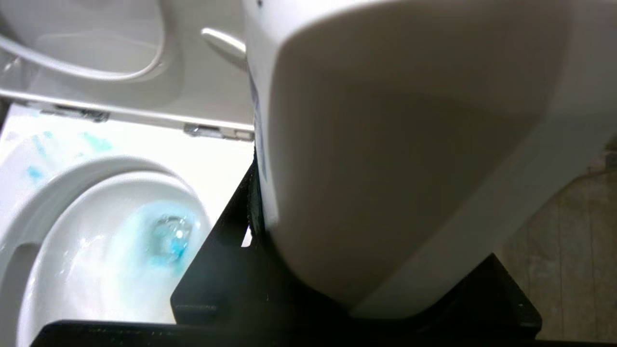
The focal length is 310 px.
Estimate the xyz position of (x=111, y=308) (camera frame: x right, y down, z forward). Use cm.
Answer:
(-32.5, 22.5, 50.5)

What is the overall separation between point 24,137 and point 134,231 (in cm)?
21.4

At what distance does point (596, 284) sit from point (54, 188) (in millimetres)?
1122

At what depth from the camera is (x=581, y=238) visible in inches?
30.08

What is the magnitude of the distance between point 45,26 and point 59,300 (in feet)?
1.279

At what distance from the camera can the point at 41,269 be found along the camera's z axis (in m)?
0.445

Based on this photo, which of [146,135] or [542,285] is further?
[542,285]

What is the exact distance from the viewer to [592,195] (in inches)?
31.50

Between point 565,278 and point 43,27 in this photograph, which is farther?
point 565,278

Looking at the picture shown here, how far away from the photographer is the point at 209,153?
43.8cm

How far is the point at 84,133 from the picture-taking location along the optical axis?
17.57 inches

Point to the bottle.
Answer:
(409,144)

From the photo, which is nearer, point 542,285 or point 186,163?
point 186,163

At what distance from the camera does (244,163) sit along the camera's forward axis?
43.3cm

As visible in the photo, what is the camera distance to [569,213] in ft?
2.583

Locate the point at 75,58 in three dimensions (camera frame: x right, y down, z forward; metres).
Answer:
(-0.255, -0.125, 0.336)

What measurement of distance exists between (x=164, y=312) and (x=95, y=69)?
0.393 meters

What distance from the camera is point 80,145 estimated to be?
0.442 meters
